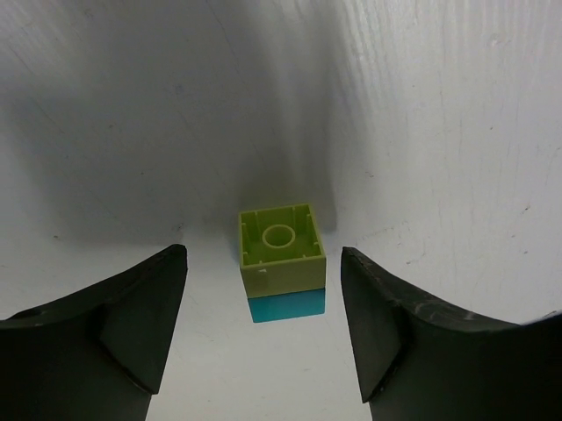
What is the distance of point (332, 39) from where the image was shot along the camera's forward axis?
0.352 ft

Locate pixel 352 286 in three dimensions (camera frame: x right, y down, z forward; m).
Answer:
(0.028, 0.026, 0.123)

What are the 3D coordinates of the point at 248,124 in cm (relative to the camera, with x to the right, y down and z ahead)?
(-0.9, -3.2, 12.3)

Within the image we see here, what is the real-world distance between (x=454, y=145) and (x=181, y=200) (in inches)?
4.46

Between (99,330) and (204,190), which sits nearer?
(99,330)

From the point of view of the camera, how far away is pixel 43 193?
132mm

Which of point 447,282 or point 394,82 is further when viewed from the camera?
point 447,282

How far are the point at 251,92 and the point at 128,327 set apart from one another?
82mm

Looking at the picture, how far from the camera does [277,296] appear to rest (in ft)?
0.46

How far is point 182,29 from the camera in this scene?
10.1 cm

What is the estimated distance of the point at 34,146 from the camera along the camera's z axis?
12.0 centimetres

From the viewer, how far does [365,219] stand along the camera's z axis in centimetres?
16.0

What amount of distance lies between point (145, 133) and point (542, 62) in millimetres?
141

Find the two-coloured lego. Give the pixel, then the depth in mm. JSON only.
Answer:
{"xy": [282, 262], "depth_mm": 127}

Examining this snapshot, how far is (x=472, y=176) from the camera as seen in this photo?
5.91 inches

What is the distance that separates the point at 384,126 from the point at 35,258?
161mm

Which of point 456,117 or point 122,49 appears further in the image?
point 456,117

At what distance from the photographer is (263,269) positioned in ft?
0.42
